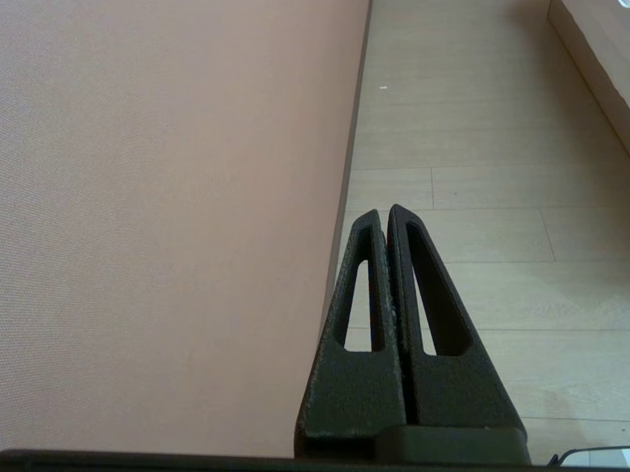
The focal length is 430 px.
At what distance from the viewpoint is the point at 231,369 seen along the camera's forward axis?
51.2 centimetres

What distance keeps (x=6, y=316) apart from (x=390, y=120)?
1.50 m

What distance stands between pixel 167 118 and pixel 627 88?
3.173 feet

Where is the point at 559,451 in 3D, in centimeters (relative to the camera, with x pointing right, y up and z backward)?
(46.7, -41.2, -76.8)

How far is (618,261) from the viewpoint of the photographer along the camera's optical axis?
3.259ft

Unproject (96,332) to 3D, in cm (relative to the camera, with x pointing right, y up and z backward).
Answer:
(-14.5, -6.5, -29.6)

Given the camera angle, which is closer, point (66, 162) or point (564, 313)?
point (66, 162)

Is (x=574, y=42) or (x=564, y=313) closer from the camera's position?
(x=564, y=313)

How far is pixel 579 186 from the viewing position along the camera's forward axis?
1.18 metres

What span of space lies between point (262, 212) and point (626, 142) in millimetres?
1226

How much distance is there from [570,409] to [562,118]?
101.0 cm

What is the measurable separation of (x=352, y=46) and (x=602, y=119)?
35.92 inches

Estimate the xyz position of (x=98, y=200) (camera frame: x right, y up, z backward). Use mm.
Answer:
(-146, 24, -302)

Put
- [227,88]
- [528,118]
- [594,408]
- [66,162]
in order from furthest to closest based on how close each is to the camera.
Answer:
[528,118], [594,408], [227,88], [66,162]

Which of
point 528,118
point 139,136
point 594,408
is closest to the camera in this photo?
point 139,136

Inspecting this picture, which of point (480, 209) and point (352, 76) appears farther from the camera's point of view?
point (352, 76)

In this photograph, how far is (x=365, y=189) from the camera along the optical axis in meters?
1.35

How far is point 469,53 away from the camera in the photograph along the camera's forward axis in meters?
1.80

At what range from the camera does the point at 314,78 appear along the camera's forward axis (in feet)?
3.19

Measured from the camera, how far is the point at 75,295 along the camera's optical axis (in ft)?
0.92

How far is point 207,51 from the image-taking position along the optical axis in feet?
1.54

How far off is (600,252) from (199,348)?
1027 millimetres

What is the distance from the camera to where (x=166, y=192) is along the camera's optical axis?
387mm
